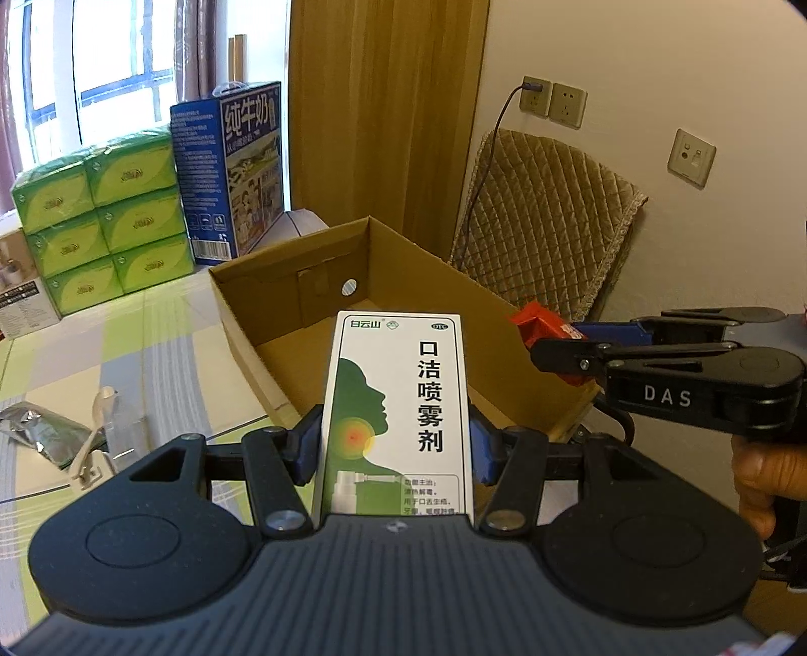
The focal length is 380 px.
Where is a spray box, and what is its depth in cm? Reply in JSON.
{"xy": [396, 442], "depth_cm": 12.7}
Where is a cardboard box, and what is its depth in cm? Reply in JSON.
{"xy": [281, 297], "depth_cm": 43.8}
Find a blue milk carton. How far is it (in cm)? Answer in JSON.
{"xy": [228, 151], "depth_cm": 47.4}
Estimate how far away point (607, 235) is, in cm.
63.5
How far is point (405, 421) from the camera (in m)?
0.133
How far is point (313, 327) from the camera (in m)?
0.493
